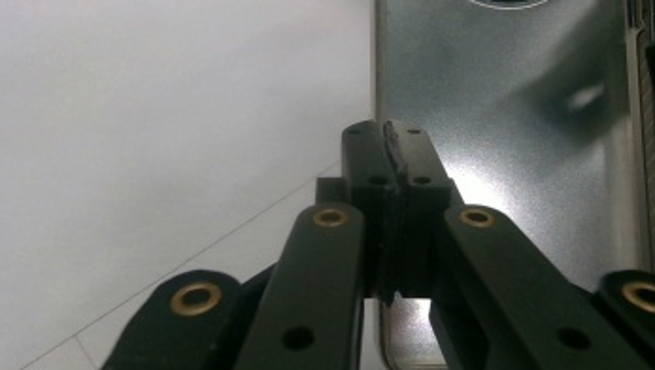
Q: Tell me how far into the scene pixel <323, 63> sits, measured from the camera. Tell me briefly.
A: 28.6 centimeters or so.
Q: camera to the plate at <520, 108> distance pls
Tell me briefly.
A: Somewhere near 11.5 centimeters.
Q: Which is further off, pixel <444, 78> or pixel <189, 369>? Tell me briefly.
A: Pixel <444, 78> is further away.
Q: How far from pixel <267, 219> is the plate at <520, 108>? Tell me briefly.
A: Looks like 13.3 centimeters.
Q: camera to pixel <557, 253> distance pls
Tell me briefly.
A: About 10.4 centimeters.
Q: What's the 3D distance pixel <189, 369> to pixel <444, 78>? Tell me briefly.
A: roughly 10.5 centimeters
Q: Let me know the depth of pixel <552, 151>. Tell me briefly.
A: Looks like 11.1 centimeters.
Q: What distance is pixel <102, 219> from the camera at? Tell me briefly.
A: The depth is 19.9 centimeters.
